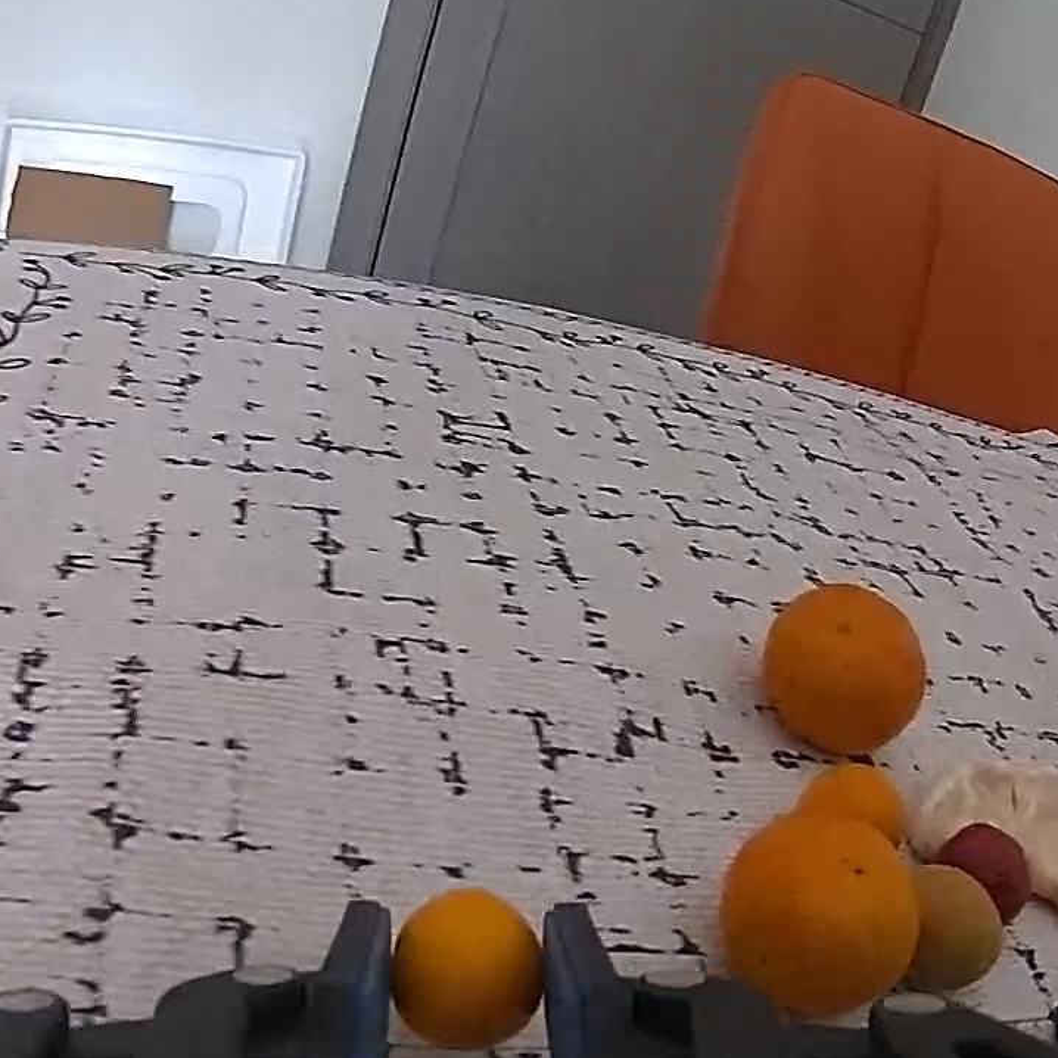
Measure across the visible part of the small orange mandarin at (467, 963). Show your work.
True size ≈ 2.1 cm
Opposite edges: (467, 889), (467, 1049)
Apparent size = 1049 - 889 = 160 px
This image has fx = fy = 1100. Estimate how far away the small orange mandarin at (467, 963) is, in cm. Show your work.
Depth = focal length · true size / apparent size = 1100 · 2.1 / 160 = 14.4 cm
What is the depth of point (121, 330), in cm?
36.0
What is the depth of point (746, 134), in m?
1.578
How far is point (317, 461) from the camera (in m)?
0.315
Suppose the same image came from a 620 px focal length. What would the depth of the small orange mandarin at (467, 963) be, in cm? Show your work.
Depth = focal length · true size / apparent size = 620 · 2.1 / 160 = 8.1 cm
